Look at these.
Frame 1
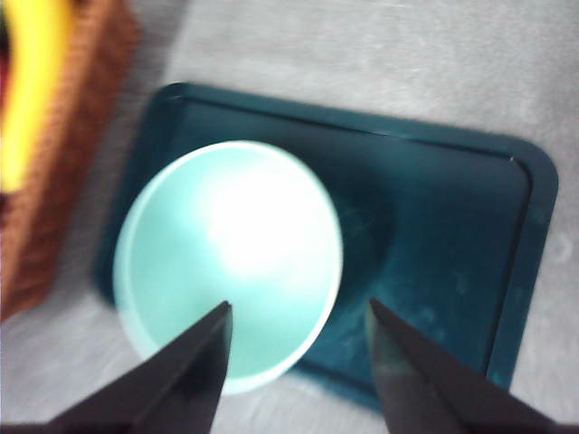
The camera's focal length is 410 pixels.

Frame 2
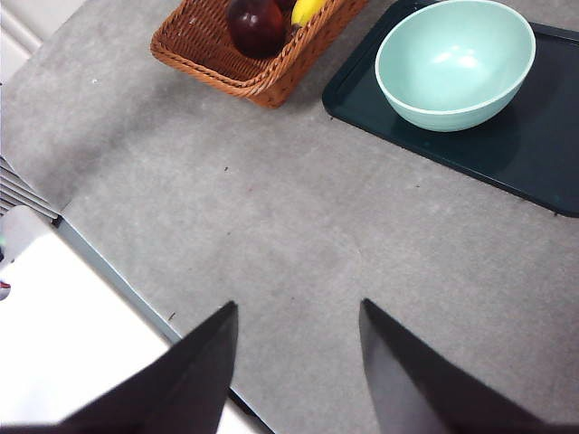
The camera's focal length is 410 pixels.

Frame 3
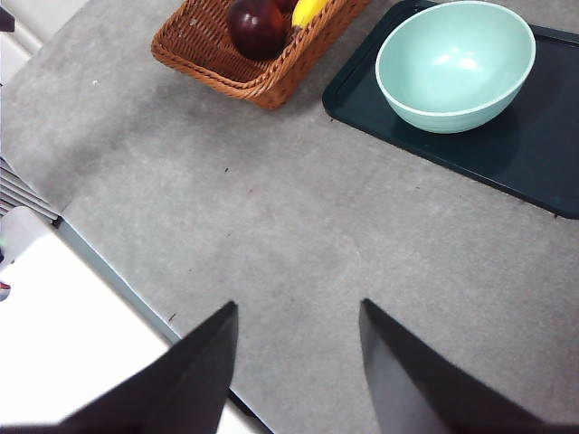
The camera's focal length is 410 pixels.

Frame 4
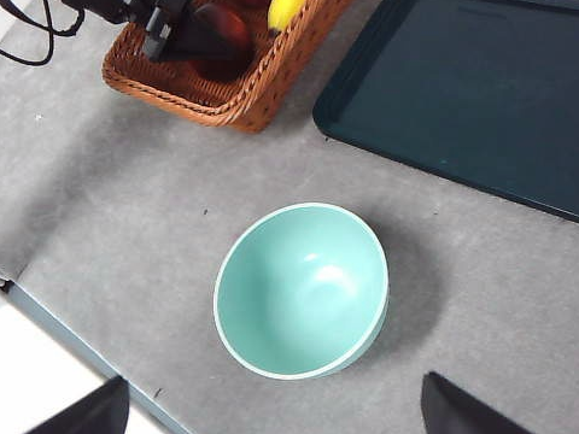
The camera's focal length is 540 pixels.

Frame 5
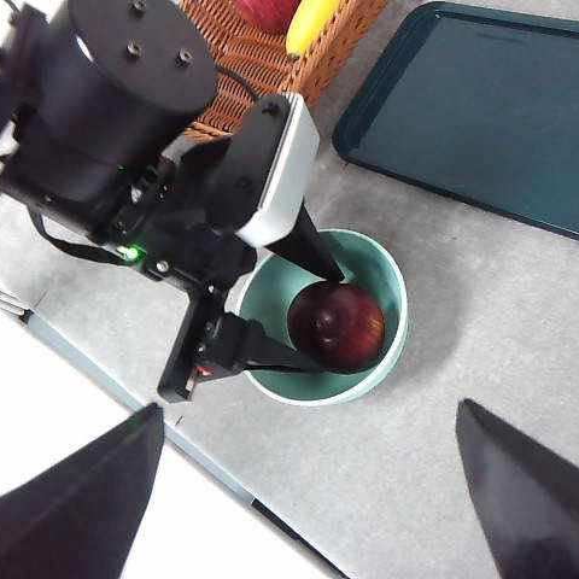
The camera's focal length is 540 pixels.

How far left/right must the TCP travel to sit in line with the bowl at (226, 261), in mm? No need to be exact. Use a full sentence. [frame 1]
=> The left-right offset of the bowl at (226, 261) with respect to the end effector is 46 millimeters left.
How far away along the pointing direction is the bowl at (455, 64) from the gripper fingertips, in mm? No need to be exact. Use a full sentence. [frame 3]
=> For the fingertips to be even with the bowl at (455, 64), the arm must advance 300 millimeters.
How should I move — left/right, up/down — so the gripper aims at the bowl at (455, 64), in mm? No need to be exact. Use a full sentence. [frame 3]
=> For the TCP to aim directly at the bowl at (455, 64), the required in-plane correction is 147 millimeters right and 65 millimeters up.
